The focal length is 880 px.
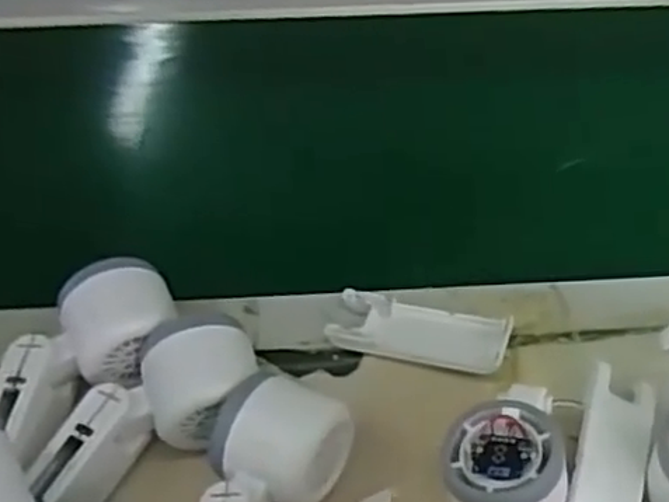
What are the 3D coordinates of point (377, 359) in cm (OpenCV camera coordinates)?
(2.7, 6.3, 50.8)

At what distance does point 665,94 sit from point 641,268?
0.148 m

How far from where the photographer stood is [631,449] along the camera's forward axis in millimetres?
432

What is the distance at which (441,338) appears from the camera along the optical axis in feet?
1.648

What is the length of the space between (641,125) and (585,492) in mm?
356

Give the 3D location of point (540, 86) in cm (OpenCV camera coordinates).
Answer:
(16.6, -13.1, 68.8)

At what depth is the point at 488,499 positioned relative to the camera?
15.75 inches

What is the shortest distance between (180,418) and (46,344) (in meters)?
0.088

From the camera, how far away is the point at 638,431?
0.443 meters

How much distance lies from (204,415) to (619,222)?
35.7 cm

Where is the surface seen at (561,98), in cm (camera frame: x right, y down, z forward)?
(18.2, -12.1, 68.3)

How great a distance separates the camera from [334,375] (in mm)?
509

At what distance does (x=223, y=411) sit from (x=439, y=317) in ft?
0.459

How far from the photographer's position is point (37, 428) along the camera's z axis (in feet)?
1.571

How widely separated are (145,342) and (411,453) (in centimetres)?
15.4

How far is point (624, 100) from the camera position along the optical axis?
686 millimetres

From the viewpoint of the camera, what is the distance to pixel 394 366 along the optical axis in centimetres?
50.1

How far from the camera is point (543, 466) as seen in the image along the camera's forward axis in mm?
401
